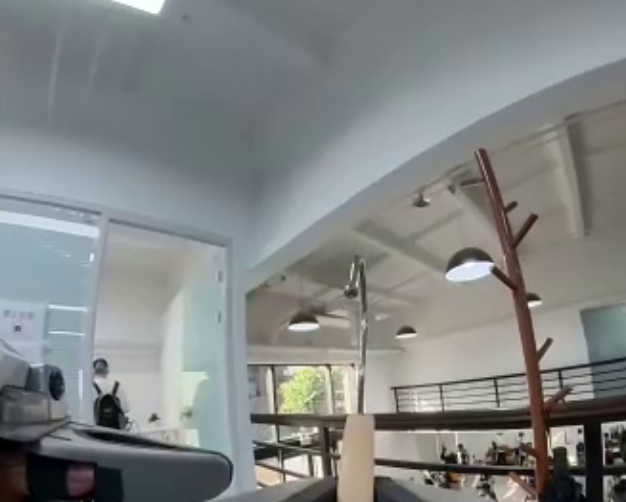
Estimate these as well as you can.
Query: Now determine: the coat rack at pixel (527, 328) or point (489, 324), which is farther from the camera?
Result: That's point (489, 324).
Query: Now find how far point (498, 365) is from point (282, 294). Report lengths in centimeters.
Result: About 488.7 centimeters.
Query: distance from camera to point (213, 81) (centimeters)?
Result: Point (213, 81) sits about 278.0 centimeters away.
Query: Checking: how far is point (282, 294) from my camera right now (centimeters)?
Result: Around 604.3 centimeters.
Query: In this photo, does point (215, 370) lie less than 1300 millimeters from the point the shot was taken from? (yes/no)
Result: no
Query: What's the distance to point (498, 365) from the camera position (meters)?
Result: The camera is 4.951 meters from point (498, 365).
